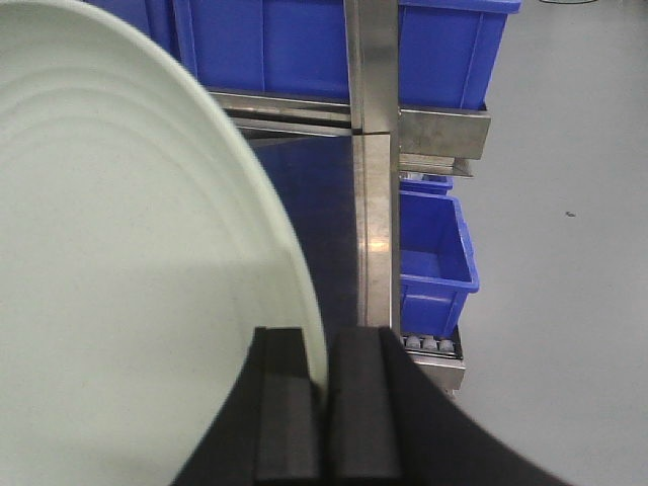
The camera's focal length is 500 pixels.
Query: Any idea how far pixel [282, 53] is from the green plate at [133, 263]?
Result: 62.4 centimetres
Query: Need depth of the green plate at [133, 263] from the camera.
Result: 14.6 centimetres
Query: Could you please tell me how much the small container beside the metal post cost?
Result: Sorry, the photo can't tell me that.
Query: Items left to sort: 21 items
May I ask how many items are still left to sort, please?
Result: There are 21 items left to sort.
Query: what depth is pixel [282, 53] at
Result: 71.5 centimetres
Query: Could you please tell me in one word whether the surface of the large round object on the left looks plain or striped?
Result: Plain
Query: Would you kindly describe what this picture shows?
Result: A large, pale rounded object fills the left side in front of dark gripper fingers, with a metal frame and blue plastic bins behind it and a plain grey surface to the right.
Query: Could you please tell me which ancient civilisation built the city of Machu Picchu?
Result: Machu Picchu was built by the Inca civilisation.
